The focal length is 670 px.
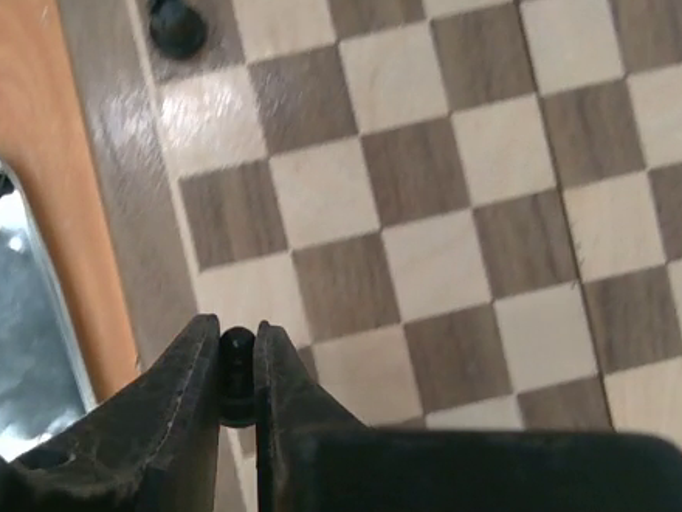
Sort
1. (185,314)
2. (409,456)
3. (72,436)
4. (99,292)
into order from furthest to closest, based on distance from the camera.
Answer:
(99,292) → (185,314) → (72,436) → (409,456)

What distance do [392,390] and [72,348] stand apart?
112 mm

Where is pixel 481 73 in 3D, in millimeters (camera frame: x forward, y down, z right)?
(218, -58, 44)

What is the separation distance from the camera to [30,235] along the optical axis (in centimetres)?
22.3

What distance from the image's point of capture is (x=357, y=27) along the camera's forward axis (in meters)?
0.214

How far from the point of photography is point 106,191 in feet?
0.678

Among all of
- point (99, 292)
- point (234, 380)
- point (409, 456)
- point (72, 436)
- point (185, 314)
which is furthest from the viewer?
point (99, 292)

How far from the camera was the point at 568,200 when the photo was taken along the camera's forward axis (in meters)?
0.222

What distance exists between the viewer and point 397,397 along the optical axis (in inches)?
8.56

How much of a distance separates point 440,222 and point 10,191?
14.8 centimetres

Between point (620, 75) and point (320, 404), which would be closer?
point (320, 404)

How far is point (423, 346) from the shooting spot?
0.218m

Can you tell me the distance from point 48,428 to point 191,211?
0.096m

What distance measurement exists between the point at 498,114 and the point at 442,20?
0.113 ft

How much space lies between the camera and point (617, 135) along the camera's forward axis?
224mm

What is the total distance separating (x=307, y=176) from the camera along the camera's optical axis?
0.213 m

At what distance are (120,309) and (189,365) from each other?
0.422 feet

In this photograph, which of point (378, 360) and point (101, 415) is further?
point (378, 360)

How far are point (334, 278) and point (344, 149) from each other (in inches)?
1.62

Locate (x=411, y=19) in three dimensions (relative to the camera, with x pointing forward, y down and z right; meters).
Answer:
(0.216, -0.075, 0.022)

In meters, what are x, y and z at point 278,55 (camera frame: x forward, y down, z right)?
(0.211, -0.064, -0.020)

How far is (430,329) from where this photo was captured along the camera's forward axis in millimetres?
218

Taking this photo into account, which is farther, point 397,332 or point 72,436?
point 397,332
